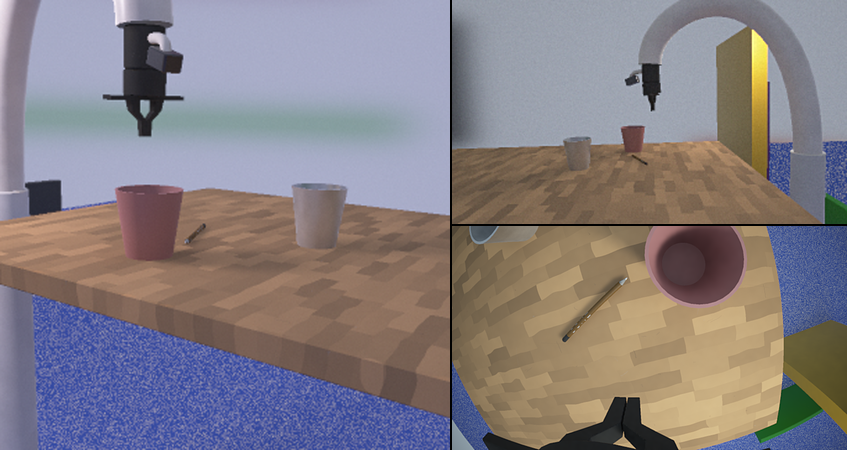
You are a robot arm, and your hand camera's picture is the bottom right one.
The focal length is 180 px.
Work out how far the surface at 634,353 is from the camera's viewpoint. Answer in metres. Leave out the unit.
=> 0.247
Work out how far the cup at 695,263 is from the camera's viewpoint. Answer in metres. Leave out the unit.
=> 0.204
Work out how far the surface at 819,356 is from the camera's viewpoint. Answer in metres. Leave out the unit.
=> 0.774
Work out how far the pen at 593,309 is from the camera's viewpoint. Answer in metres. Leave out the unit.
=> 0.224
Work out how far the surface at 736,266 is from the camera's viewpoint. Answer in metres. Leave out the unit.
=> 0.140
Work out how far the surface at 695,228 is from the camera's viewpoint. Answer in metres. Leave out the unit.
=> 0.153
